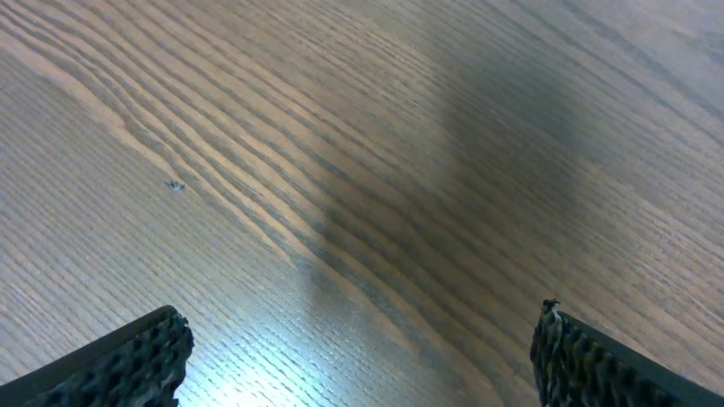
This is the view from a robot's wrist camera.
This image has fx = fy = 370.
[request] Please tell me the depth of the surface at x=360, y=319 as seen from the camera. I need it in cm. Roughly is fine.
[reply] approximately 19 cm
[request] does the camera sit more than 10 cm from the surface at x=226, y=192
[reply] yes
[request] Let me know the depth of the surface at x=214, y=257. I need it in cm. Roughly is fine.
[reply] approximately 20 cm
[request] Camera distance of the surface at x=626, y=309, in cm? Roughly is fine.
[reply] approximately 19 cm
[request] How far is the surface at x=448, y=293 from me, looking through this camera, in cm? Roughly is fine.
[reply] approximately 19 cm
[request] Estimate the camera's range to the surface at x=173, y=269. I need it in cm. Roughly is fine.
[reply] approximately 19 cm
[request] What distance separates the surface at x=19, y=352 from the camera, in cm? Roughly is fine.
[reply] approximately 18 cm
